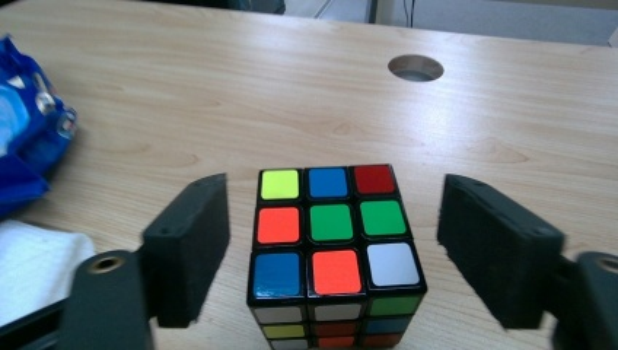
Input: Measure the scrambled cube at pixel x=331, y=244 to pixel x=37, y=31, straight line. (in m) Round it.
Output: 0.47
Input: Tell me the distance from the viewpoint to pixel x=37, y=31. (in m) Round it.
Output: 0.38
Input: Tell me whether the scrambled cube at pixel x=331, y=244 is closer to the camera than pixel x=252, y=15.
Output: yes
Input: Quick check: how far is pixel x=558, y=70 from pixel x=535, y=91 in m? Round it.
Output: 0.05
